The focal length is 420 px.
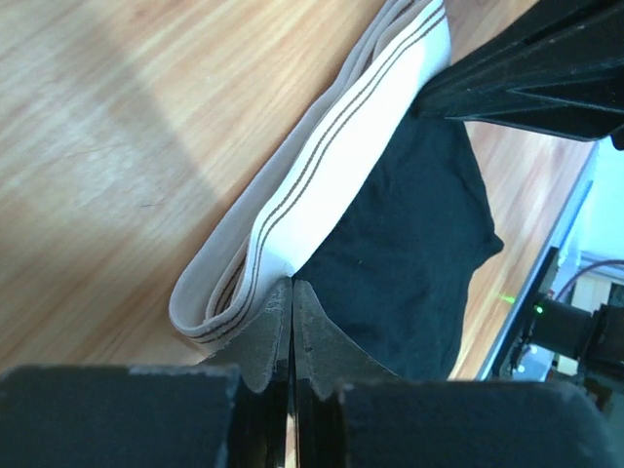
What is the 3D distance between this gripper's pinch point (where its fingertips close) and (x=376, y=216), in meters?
0.061

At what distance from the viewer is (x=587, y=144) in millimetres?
563

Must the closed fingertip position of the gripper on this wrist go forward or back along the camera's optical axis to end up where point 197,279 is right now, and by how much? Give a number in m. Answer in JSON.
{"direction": "back", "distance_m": 0.026}

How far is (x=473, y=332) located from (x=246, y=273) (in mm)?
323

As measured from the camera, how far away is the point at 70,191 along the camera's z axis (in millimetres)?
91

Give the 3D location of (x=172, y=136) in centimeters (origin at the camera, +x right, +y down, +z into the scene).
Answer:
(-3.6, -2.5, 10.7)

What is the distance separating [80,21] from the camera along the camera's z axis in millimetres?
84

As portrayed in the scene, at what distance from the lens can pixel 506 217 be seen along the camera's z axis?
36.9 centimetres

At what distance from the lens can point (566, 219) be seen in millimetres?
613

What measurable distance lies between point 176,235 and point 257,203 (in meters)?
0.028

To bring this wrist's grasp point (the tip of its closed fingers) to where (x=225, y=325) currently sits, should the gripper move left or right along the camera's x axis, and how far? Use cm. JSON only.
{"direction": "left", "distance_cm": 1.9}

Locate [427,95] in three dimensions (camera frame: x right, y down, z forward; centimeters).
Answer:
(4.8, -5.8, 18.0)

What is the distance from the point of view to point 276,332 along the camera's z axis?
94 millimetres

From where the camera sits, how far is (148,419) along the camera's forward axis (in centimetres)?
3.1

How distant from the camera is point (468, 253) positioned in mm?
284

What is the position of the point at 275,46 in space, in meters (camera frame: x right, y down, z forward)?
(-0.011, -0.055, 0.124)

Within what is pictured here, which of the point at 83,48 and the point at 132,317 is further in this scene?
the point at 132,317

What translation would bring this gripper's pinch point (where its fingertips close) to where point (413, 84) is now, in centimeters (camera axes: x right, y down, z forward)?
(4.8, -7.9, 2.3)

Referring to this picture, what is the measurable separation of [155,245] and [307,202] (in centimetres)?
5.3

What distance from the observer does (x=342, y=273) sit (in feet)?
0.589

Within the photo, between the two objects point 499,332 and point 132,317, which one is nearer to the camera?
point 132,317

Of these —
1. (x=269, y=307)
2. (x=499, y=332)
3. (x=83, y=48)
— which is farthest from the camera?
(x=499, y=332)

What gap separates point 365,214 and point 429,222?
0.060 m

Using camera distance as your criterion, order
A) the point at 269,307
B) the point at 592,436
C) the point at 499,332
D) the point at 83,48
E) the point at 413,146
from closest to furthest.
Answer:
the point at 592,436
the point at 83,48
the point at 269,307
the point at 413,146
the point at 499,332

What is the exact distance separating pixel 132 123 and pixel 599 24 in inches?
5.72

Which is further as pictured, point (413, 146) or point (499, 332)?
point (499, 332)

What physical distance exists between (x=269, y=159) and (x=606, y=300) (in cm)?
81.2
